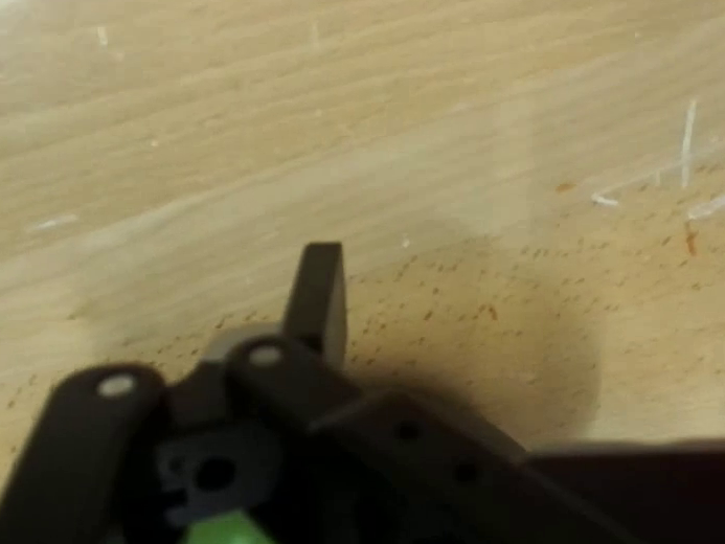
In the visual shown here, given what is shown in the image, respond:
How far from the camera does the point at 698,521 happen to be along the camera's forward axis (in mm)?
79

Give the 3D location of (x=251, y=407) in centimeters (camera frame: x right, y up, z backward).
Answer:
(-1.5, -1.8, -10.8)

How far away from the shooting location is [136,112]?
0.233 meters

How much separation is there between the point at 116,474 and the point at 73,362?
202 millimetres

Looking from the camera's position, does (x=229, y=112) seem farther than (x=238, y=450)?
Yes

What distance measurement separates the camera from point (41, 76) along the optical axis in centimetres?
23.2

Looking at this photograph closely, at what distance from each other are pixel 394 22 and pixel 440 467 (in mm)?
156

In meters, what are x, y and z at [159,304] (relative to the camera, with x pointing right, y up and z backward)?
(-0.067, -0.011, -0.264)

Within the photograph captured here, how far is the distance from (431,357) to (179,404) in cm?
15.6

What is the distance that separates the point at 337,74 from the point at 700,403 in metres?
0.161

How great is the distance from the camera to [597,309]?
24.1cm

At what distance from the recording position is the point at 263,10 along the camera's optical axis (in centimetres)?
21.3

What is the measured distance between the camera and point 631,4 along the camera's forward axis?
0.197m

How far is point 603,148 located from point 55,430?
0.168 m

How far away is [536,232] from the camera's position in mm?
232

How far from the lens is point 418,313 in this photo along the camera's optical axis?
0.825 feet

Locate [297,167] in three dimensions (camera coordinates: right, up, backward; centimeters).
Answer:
(-1.9, 3.1, -23.3)

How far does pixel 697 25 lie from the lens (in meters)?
0.197

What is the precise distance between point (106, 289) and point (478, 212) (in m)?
0.126

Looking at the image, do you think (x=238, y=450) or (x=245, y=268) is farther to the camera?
(x=245, y=268)

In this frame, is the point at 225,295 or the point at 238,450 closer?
the point at 238,450
